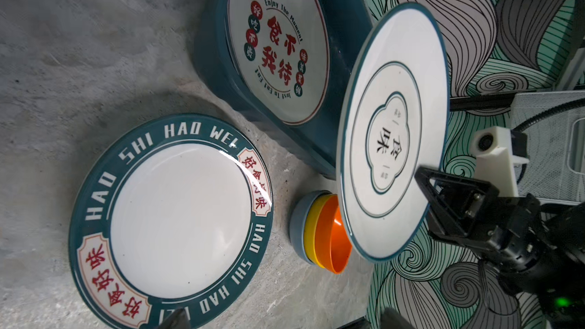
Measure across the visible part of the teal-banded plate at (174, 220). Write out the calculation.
Physical size ≈ 19.9 cm
Opposite edges: (68, 239), (273, 209)
Size in the image = √((273 - 68)² + (239 - 209)²) = 207 px
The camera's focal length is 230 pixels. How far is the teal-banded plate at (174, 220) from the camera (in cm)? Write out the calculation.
Depth = focal length · physical size / size in the image = 230 · 19.9 / 207 = 22.1 cm
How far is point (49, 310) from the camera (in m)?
0.17
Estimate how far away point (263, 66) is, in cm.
28.5
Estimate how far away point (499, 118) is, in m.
0.71
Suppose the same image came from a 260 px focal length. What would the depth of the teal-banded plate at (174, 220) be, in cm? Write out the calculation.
Depth = focal length · physical size / size in the image = 260 · 19.9 / 207 = 25.0 cm
